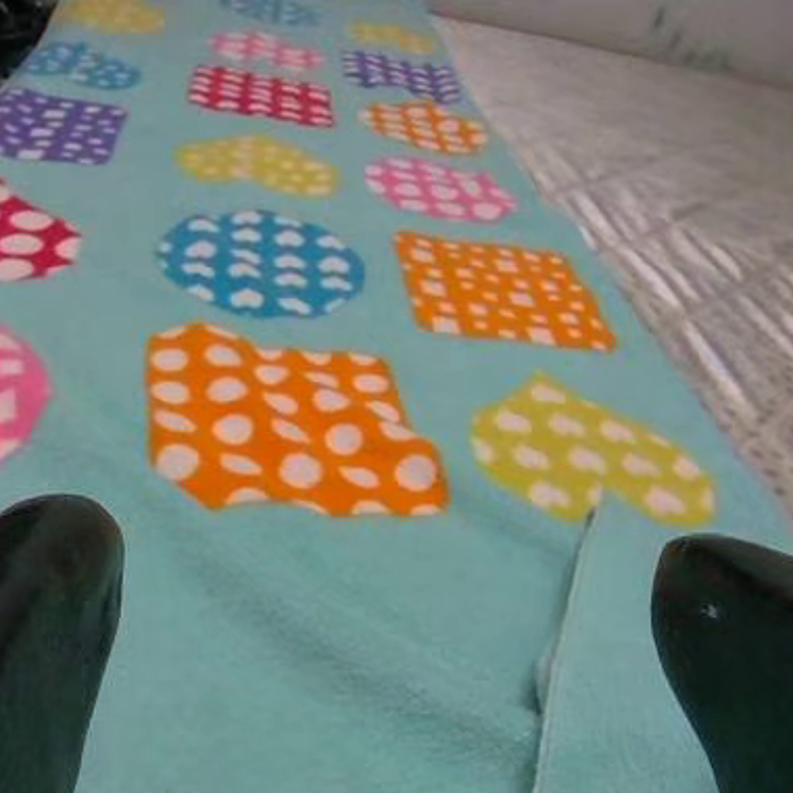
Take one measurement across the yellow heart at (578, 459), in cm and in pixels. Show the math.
Actual span ≈ 12.1 cm
Edges: (481, 411), (703, 522)
Apparent span = √((703 - 481)² + (522 - 411)²) = 248 px
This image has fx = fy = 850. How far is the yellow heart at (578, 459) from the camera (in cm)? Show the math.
Depth = focal length · actual span / apparent span = 850 · 12.1 / 248 = 41.5 cm
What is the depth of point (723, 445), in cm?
46.5
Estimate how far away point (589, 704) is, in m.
0.28
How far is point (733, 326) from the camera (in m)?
0.61
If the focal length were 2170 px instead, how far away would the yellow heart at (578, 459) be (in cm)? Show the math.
Depth = focal length · actual span / apparent span = 2170 · 12.1 / 248 = 105.9 cm
